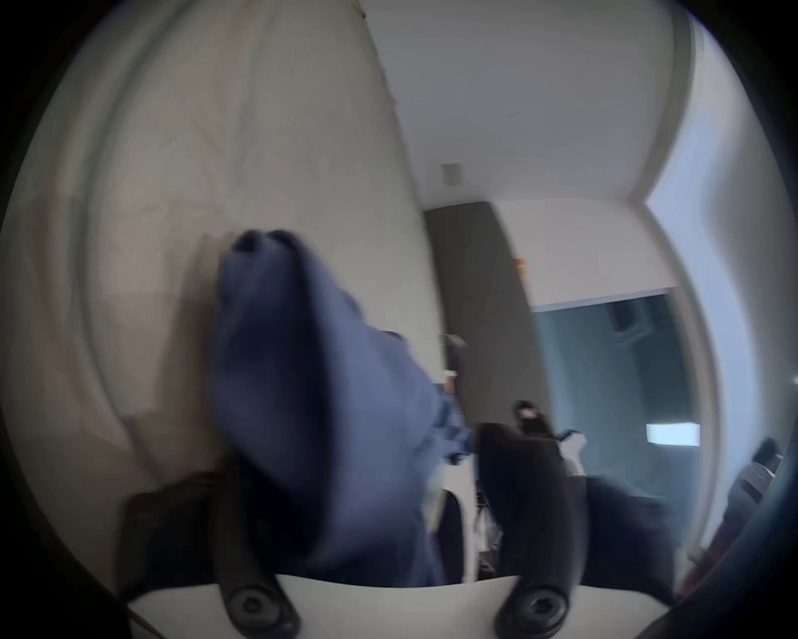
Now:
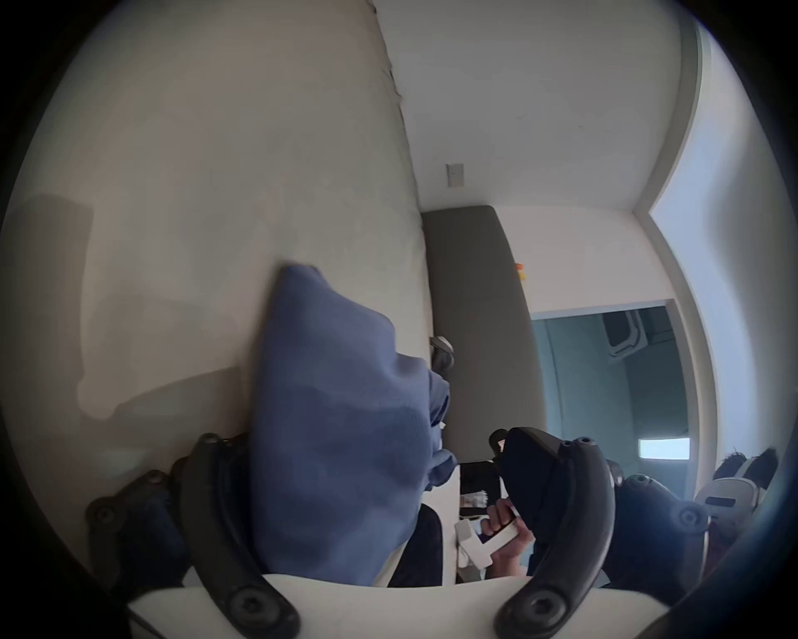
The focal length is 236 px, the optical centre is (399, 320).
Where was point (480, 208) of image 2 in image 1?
[479, 204]
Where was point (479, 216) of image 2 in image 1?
[479, 212]
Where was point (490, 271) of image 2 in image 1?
[493, 268]
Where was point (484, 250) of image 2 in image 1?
[487, 247]
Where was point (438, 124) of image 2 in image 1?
[434, 126]
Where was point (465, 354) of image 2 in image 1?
[477, 347]
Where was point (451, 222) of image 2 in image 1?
[453, 221]
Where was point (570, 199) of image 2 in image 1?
[568, 190]
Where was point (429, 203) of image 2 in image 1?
[430, 202]
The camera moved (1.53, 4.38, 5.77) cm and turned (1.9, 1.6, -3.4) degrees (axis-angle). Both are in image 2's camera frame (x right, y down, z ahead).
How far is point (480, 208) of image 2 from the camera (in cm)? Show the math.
Same point in image 1: (479, 204)
Lens distortion: too large to triangulate
Depth: about 141.0 cm
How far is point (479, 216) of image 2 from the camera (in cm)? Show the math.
Same point in image 1: (479, 212)
Lens distortion: too large to triangulate
Depth: about 138.4 cm
